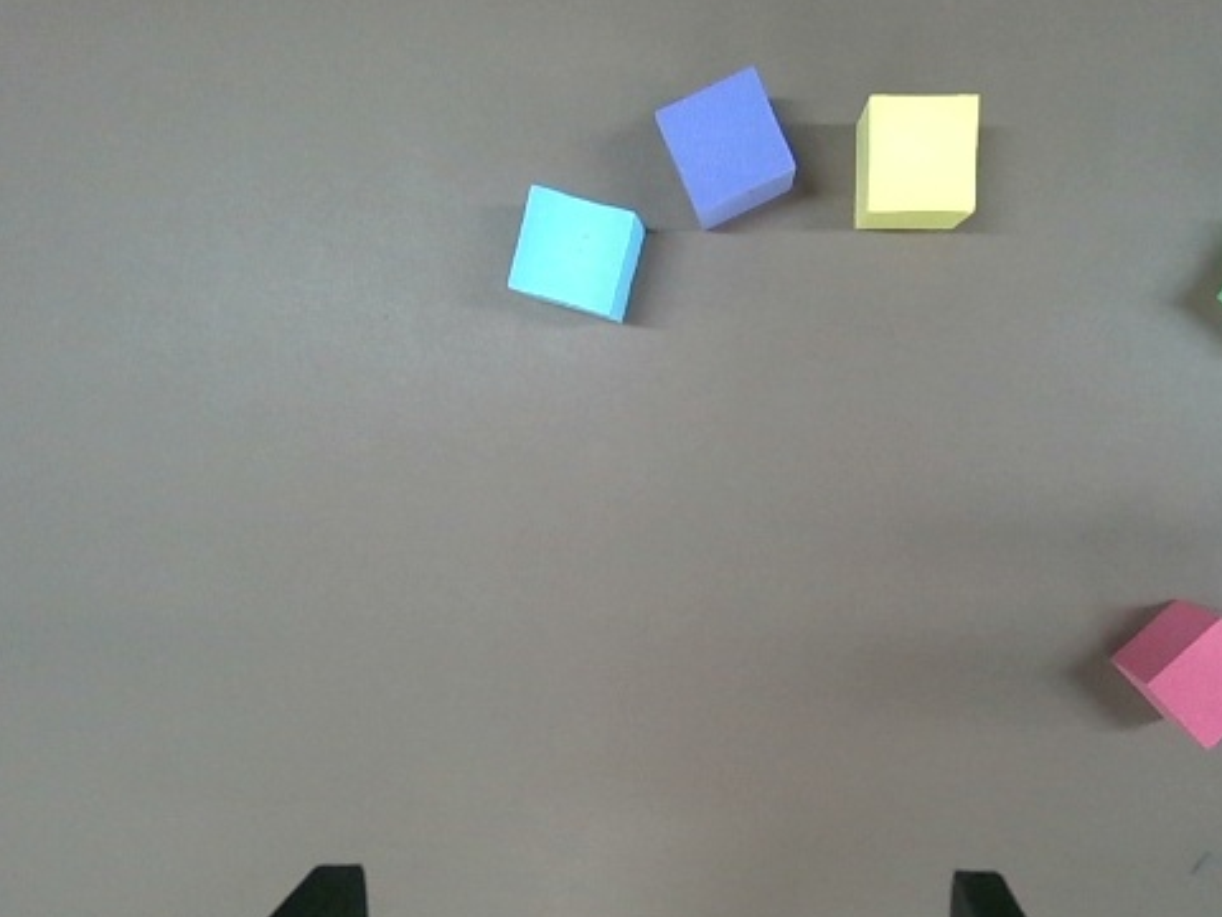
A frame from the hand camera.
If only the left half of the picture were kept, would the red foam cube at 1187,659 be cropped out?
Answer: Yes.
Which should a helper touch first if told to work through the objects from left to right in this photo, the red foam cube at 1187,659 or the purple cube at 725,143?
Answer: The purple cube.
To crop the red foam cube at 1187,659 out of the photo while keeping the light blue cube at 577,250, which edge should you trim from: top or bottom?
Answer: Bottom.
